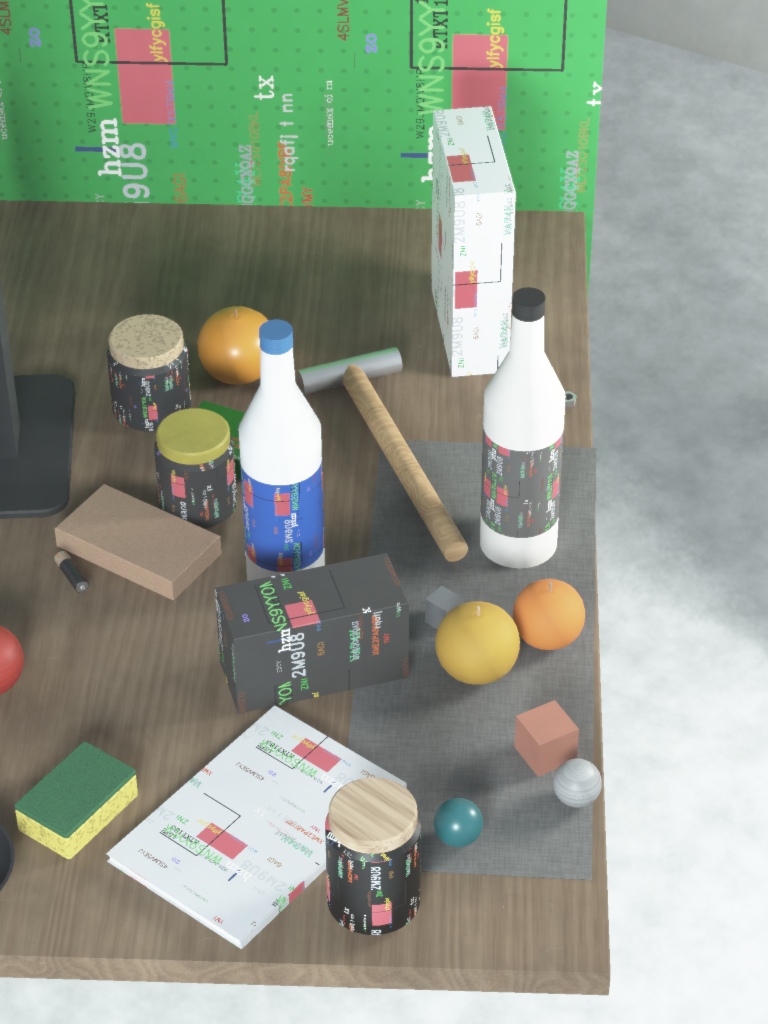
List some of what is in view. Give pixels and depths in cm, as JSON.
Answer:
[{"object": "box", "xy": [313, 632], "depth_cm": 225.1}, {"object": "hammer", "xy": [387, 436], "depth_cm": 254.8}]

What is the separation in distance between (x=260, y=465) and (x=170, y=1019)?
3.270 ft

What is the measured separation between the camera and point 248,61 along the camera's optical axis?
108.97 inches

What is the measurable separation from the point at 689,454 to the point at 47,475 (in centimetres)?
151.1

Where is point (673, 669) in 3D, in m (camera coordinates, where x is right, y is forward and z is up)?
(0.401, 3.465, -0.218)

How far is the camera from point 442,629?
2.293 metres

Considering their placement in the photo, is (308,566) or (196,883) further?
(308,566)

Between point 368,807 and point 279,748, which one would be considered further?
point 279,748

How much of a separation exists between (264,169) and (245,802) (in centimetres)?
92.8

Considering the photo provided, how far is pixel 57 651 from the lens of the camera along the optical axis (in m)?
2.355

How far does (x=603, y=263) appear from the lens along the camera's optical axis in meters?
4.170

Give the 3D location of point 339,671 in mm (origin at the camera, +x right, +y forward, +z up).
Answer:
(-41, 2294, -146)

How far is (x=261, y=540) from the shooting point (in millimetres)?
2356

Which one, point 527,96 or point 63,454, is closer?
point 63,454

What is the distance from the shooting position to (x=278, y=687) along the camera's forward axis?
2.284 metres

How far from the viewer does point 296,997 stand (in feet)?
10.009

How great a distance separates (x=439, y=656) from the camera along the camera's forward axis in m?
2.297

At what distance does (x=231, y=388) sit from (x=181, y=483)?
0.779 ft
